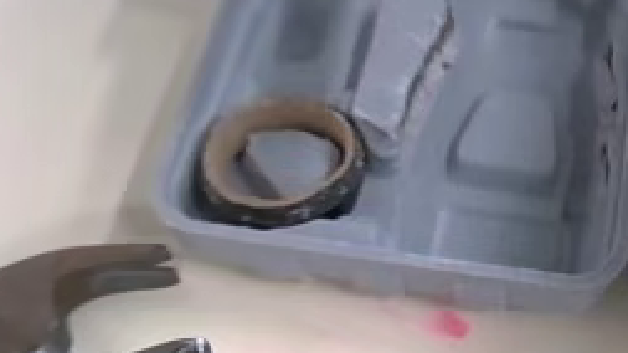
the tape roll near x=227, y=202 width (millimeters) ... 41
